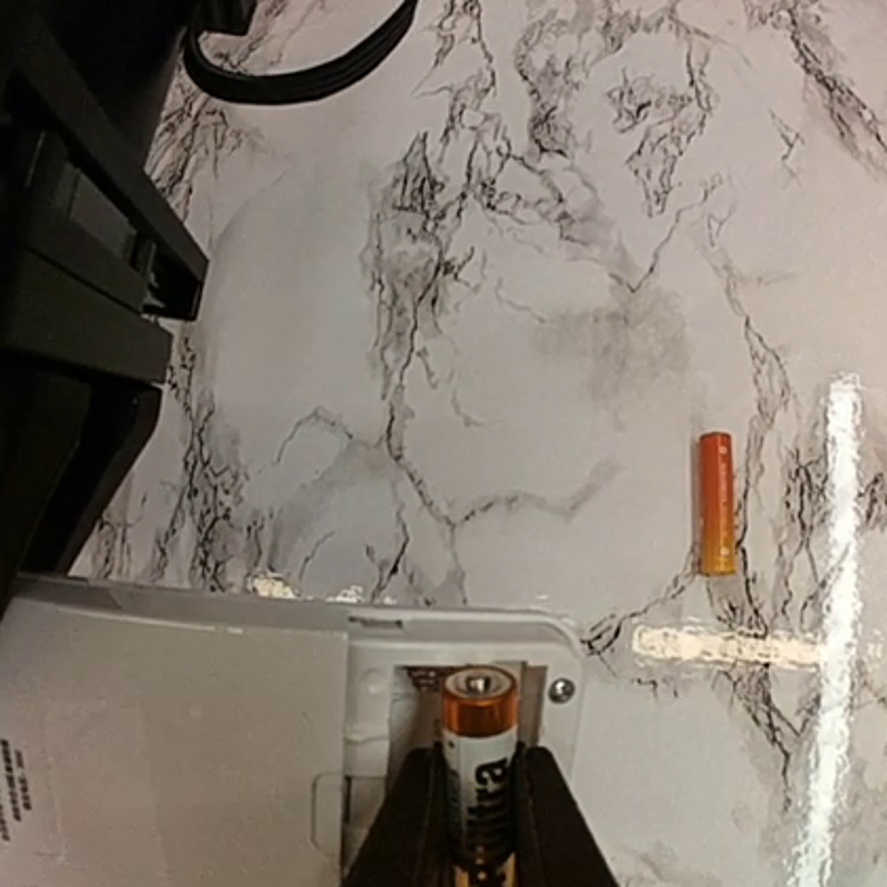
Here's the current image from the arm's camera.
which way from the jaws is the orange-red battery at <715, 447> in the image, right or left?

Right.

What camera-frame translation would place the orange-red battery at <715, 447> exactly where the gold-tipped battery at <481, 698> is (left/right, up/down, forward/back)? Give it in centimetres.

7.3 centimeters to the left, then 2.3 centimeters down, then 12.9 centimeters back.

